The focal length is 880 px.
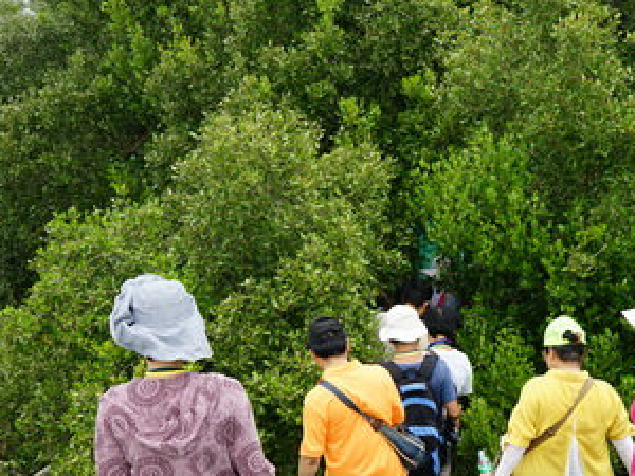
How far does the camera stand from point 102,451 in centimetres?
342

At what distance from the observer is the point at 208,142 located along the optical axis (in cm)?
760

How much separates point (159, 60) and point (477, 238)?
582 cm

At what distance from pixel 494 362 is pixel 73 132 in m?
7.17

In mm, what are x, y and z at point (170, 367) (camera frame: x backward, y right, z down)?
(-3396, -561, 498)

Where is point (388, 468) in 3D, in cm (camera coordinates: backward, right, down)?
(-465, 38, 125)

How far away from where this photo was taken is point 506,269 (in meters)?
7.49

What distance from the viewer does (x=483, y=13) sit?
896cm

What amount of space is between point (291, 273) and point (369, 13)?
16.5 ft

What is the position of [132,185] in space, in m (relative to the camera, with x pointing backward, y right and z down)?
(-11.10, -2.25, -0.63)

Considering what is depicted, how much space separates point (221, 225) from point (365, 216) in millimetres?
1437

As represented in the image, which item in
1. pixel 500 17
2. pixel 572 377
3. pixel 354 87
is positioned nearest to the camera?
pixel 572 377

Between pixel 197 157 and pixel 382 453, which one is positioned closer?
pixel 382 453

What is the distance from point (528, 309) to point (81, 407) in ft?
12.5

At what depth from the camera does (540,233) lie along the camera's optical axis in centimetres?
730

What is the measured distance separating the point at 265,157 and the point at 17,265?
7.27 m

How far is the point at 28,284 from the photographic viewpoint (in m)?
13.5

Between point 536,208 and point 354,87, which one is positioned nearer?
point 536,208

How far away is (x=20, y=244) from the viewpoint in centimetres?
1280

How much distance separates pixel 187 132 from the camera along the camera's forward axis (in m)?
10.6

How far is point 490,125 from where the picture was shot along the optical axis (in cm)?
854

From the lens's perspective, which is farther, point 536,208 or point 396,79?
point 396,79

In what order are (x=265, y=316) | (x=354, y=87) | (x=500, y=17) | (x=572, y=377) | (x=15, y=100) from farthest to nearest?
(x=15, y=100) > (x=354, y=87) > (x=500, y=17) > (x=265, y=316) > (x=572, y=377)
